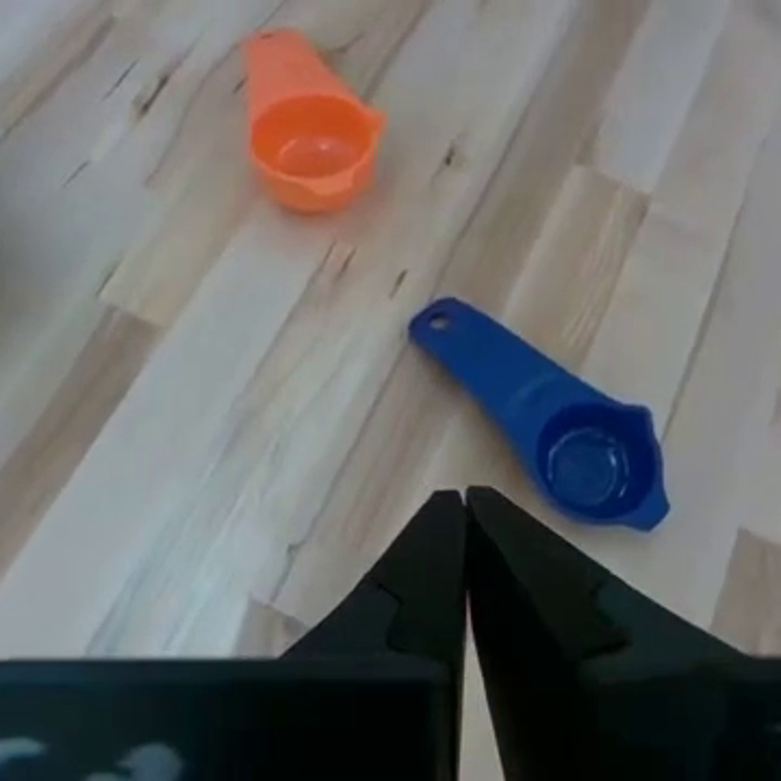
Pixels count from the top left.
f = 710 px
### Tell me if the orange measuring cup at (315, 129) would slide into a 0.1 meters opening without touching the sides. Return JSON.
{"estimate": true}

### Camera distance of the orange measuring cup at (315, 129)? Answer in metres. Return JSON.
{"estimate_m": 0.345}

